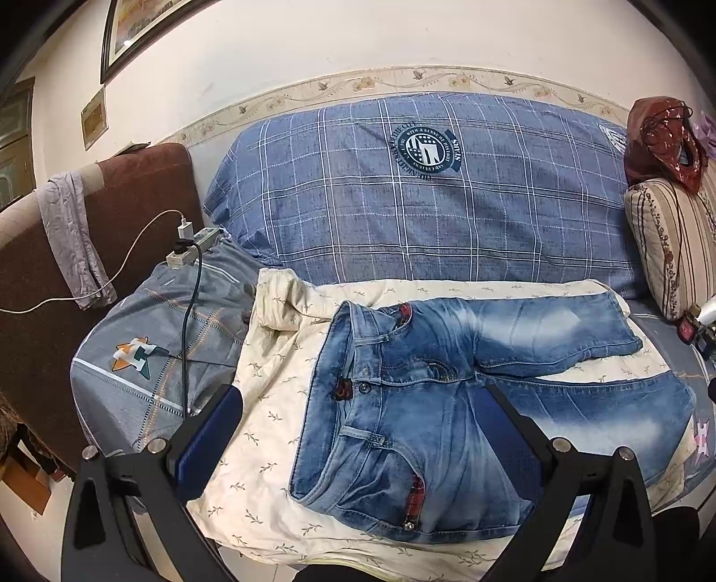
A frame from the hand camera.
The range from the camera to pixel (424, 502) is 22 centimetres.
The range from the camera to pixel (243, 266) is 58 centimetres.
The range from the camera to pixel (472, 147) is 48 centimetres.
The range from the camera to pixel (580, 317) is 38 centimetres.
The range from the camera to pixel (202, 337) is 41 centimetres.
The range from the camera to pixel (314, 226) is 59 centimetres.
